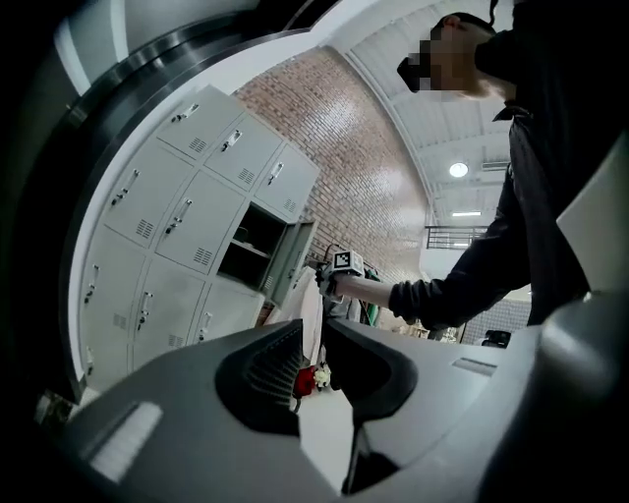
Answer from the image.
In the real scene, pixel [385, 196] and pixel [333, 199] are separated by 1.51 m, point to point.
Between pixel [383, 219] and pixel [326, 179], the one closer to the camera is pixel [326, 179].
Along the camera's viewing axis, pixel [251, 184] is 0.70 m out.
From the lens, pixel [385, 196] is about 2.60 m away.
